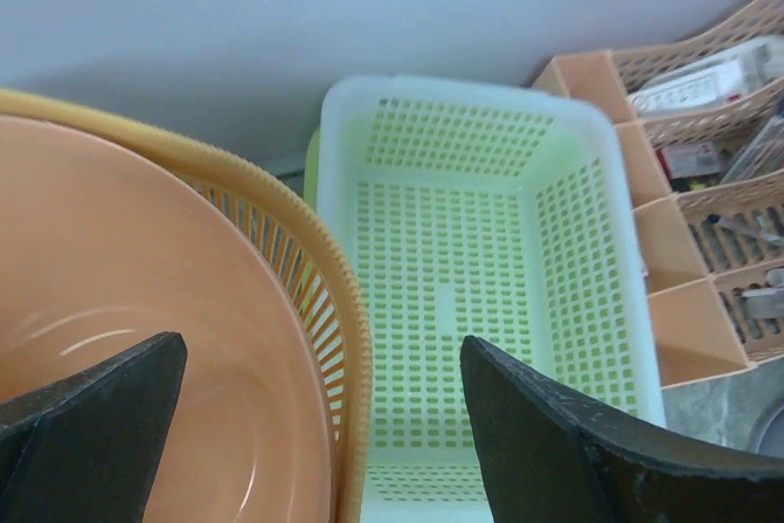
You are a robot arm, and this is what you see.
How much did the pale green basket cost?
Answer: The photo cannot show that.
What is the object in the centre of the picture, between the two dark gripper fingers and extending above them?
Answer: It is a pale green plastic basket with perforated sides and base.
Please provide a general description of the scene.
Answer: The view looks down on several plastic containers, with two dark gripper fingers visible along the lower edge. A rounded peach-coloured object sits within a tan slatted rim on the left, and a pale green perforated basket stands empty in the middle. On the right, tan compartments hold assorted small items beside a plain bluish-grey surface.
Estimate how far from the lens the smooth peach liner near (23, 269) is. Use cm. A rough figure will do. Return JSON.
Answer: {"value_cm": 20}
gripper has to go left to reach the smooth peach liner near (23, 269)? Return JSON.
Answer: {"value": true}
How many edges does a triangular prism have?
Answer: A triangular prism has nine edges.
